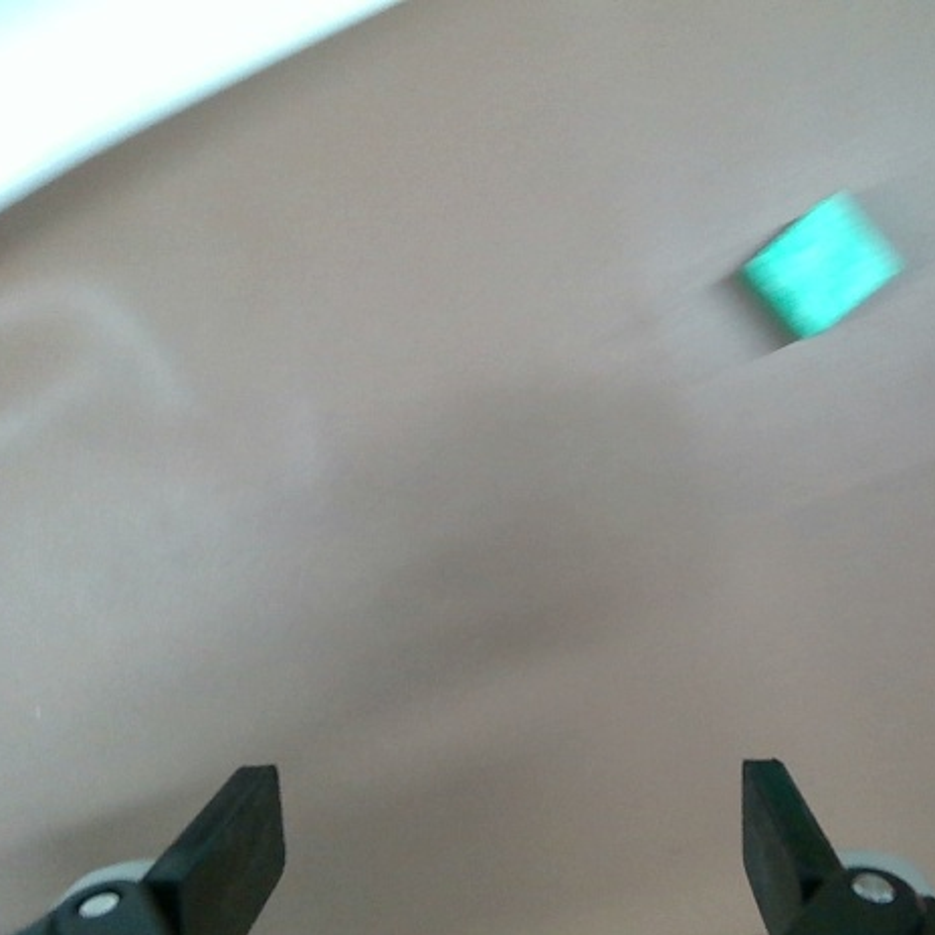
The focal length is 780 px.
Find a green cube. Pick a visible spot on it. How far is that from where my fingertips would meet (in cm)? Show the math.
Where the fingertips would meet: pixel (513, 772), depth ≈ 16.4 cm
Green cube: pixel (830, 261), depth ≈ 37.5 cm
Forward = object depth - fingertip depth = 37.5 - 16.4 = 21.1 cm
Right of the fingertips ≈ 13.9 cm
Down from the fingertips ≈ -16.9 cm
Distance = sqrt(forward^2 + right^2 + down^2) = sqrt(21.1^2 + 13.9^2 + (-16.9)^2) = 30.4 cm
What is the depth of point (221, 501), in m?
0.477
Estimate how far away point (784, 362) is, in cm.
43.0
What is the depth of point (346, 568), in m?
0.475
